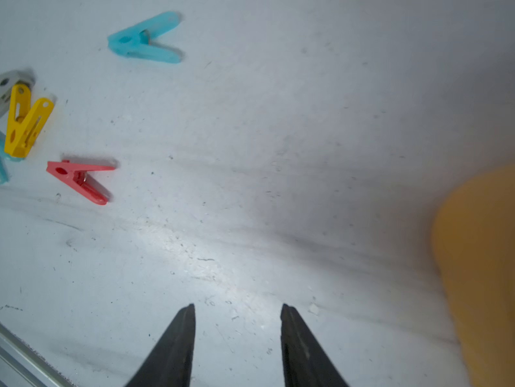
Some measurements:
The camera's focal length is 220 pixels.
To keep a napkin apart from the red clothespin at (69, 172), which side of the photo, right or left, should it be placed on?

right

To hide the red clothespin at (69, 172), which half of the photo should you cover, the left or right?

left

